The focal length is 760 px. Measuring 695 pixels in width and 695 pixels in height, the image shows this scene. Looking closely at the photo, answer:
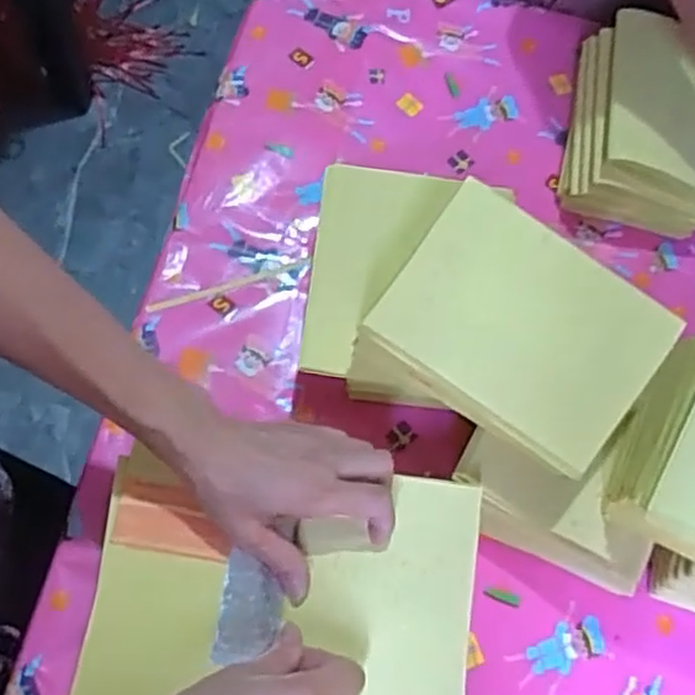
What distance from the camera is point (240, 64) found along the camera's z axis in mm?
669

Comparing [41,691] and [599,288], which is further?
[41,691]

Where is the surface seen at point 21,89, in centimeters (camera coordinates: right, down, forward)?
(-62.3, -49.4, 144.4)

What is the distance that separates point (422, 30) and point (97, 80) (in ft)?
3.301

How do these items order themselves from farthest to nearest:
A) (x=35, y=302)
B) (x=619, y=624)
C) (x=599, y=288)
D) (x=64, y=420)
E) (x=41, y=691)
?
(x=64, y=420)
(x=619, y=624)
(x=41, y=691)
(x=599, y=288)
(x=35, y=302)

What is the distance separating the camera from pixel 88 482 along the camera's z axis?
551 millimetres

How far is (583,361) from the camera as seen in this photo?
1.523 feet

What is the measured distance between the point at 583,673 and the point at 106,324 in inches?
16.15

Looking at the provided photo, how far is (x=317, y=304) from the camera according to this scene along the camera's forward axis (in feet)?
1.945

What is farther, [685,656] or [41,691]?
[685,656]

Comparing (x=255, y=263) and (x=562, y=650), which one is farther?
(x=255, y=263)

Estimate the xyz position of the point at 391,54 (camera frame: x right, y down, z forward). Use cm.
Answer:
(4.0, -26.9, 69.3)

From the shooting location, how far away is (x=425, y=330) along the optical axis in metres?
0.476

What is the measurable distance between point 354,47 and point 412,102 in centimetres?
7.6

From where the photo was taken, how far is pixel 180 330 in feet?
1.968

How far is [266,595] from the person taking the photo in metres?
0.493

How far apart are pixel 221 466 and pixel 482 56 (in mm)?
469

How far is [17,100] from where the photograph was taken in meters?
1.448

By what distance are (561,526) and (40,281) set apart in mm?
356

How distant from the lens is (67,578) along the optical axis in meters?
0.537

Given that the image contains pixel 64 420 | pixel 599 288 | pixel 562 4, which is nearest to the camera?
pixel 599 288

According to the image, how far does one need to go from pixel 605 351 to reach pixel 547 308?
0.043 meters

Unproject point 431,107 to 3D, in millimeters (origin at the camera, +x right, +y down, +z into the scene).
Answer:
(76, -216, 681)
